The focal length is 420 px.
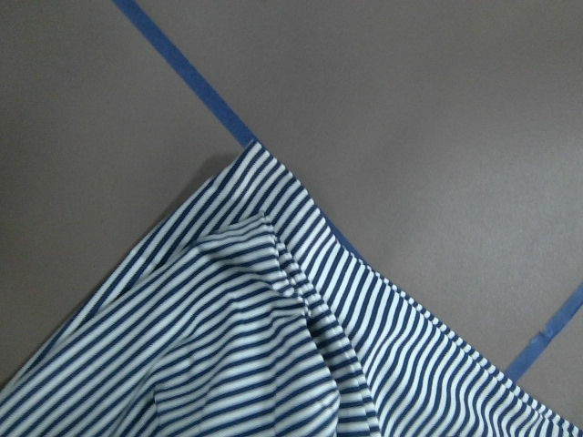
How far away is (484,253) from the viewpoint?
0.239m

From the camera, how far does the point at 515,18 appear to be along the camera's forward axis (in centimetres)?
26.5

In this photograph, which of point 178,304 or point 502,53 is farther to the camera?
point 502,53

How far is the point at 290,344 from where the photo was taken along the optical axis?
208 millimetres

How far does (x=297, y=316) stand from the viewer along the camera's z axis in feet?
0.704

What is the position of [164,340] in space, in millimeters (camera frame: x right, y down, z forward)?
(-64, 61, 214)

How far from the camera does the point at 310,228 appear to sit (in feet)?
0.760

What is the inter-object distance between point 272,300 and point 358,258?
0.176 ft

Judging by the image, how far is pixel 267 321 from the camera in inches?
8.48

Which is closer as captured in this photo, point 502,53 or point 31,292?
point 31,292

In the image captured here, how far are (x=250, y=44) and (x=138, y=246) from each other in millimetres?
134

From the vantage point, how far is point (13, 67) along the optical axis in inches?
9.36

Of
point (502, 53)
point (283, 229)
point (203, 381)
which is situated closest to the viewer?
point (203, 381)

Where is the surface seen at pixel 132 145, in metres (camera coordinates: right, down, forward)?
(-0.089, -0.042, 0.236)

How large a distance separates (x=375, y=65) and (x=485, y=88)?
0.068m

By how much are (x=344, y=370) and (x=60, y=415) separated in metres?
0.140

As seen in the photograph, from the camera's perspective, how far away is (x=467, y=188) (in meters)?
0.245

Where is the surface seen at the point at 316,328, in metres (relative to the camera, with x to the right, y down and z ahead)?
(0.013, 0.055, 0.217)

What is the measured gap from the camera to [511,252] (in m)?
0.240

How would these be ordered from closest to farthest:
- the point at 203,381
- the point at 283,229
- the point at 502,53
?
the point at 203,381 → the point at 283,229 → the point at 502,53

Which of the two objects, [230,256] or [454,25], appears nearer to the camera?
[230,256]

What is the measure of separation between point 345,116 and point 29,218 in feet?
0.601

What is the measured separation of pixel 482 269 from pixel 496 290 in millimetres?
14
